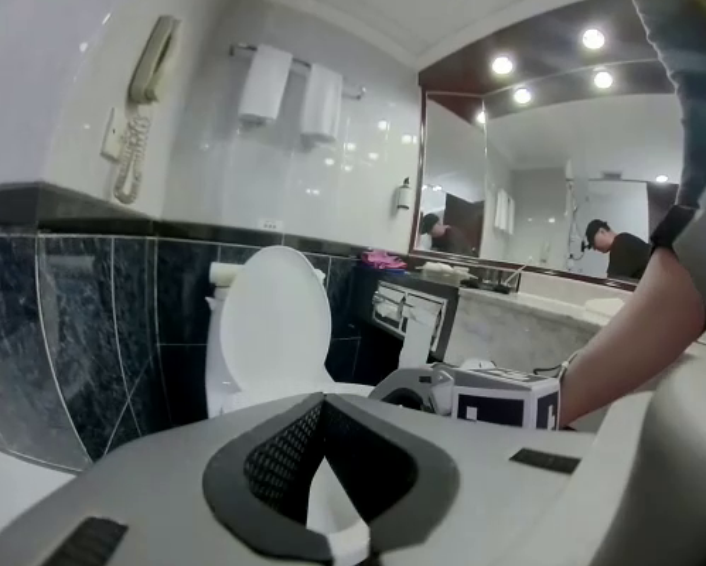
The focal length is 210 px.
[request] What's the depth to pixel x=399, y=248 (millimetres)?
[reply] Approximately 1158mm.
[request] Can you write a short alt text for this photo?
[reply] A gripper's view of a hotel-style bathroom with dark tiles, a toilet and a large mirror.
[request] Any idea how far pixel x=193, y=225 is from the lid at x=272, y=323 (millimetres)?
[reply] Approximately 458mm.
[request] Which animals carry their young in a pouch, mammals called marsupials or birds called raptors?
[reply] Marsupials, such as kangaroos and koalas, carry their young in a pouch.
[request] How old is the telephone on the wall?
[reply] The photo can't show its age.
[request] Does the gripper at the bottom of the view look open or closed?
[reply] It's hard to tell for sure, but its dark fingers seem to meet at one end with a gap between them.
